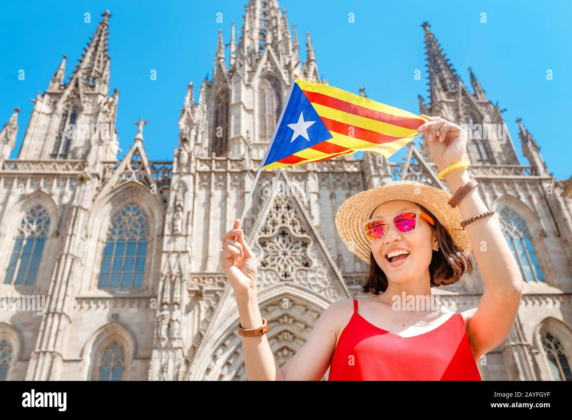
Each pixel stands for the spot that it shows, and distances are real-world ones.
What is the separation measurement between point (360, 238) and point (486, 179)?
1796 cm

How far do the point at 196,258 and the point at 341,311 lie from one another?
1455 cm

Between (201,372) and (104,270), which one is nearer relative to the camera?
(201,372)

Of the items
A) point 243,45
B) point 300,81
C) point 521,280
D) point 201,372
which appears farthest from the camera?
point 243,45

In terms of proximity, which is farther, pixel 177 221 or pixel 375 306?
pixel 177 221

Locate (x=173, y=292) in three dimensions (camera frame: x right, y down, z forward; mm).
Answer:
(-3638, 2670, 14336)

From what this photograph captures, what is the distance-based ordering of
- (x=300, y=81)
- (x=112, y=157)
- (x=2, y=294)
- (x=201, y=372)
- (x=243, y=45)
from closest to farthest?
(x=300, y=81) < (x=201, y=372) < (x=2, y=294) < (x=112, y=157) < (x=243, y=45)

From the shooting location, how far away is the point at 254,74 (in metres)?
26.2

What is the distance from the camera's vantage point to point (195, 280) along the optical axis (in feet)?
51.3

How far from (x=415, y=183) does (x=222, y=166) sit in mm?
17376

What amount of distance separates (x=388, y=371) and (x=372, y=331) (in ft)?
0.88

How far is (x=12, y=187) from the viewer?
18562 mm

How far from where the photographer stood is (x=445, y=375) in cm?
214

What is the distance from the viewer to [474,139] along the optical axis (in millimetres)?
22938

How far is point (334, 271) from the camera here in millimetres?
15297

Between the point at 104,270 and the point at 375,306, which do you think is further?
the point at 104,270

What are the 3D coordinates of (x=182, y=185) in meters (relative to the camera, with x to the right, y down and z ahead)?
(-4.09, -0.96, 17.47)

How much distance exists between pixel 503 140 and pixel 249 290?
78.1 ft

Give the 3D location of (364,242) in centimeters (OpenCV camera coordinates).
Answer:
(58, 24, 327)

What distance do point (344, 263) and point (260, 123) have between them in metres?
11.0

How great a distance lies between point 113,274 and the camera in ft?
55.3

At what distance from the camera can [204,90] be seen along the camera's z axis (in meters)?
27.6

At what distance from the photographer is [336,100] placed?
433 cm
